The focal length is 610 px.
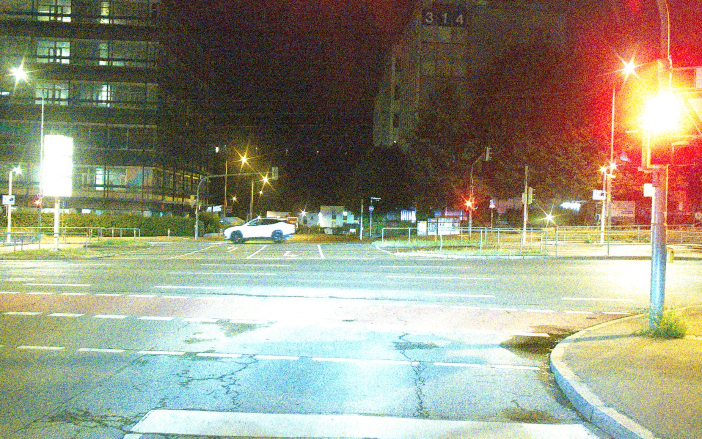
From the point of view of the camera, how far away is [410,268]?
63.6 ft

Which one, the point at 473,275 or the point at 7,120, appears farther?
the point at 7,120

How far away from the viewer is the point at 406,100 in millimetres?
71392

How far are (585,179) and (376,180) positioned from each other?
18562 mm

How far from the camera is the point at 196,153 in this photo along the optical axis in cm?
7433

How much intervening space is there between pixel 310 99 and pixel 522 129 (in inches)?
1219

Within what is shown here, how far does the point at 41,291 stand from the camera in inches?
493

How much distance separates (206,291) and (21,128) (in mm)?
55161

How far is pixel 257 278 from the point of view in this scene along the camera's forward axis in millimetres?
15889

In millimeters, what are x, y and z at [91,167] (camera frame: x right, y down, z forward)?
(-24864, -4769, 58927)

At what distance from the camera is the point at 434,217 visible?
6149 centimetres

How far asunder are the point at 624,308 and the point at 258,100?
1964 cm

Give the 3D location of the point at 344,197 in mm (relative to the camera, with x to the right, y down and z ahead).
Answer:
(-748, -2570, 76738)

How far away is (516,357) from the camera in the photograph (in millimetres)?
7367

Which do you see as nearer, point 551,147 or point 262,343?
point 262,343

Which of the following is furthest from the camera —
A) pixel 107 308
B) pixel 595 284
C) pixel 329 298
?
pixel 595 284

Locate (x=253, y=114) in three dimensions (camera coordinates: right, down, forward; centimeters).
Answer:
(-492, -511, 3113)

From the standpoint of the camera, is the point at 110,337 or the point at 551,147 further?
the point at 551,147

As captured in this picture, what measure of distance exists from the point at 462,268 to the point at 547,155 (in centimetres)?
3528

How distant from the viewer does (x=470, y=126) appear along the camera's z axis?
57.3 metres

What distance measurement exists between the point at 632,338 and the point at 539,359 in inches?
74.9

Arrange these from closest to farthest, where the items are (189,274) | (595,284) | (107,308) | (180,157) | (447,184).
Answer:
(107,308) < (595,284) < (189,274) < (447,184) < (180,157)

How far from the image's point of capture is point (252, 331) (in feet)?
27.8
